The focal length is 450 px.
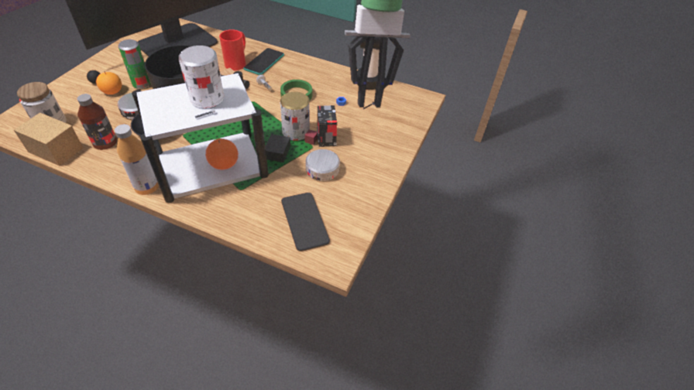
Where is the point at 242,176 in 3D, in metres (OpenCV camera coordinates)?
(-0.251, -0.046, 1.085)

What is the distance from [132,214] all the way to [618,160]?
2421 mm

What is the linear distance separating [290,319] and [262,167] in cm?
81.5

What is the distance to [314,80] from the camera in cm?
138.9

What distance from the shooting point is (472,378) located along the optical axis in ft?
5.164

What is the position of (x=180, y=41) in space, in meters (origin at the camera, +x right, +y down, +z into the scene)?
(-0.550, -0.506, 1.482)

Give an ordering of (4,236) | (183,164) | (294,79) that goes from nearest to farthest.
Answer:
(183,164) → (294,79) → (4,236)

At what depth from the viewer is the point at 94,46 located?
130.4 centimetres

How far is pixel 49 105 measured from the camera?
1.131m

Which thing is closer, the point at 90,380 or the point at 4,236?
the point at 90,380

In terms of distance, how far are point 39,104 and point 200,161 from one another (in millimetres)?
422

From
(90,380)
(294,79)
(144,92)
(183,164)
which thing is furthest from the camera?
(90,380)

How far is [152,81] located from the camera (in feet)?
4.045

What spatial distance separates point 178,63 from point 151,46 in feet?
0.626

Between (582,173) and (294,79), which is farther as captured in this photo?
(582,173)

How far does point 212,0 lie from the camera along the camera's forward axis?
4.864 feet

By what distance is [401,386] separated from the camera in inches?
60.83

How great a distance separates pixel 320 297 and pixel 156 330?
1.999 feet

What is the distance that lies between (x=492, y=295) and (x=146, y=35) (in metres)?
1.591

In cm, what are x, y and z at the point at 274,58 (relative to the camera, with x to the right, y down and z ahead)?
(-23.2, -43.9, 144.4)

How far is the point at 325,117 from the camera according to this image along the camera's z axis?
1.142m

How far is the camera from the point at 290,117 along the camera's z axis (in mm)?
1133

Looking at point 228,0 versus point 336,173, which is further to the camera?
point 228,0
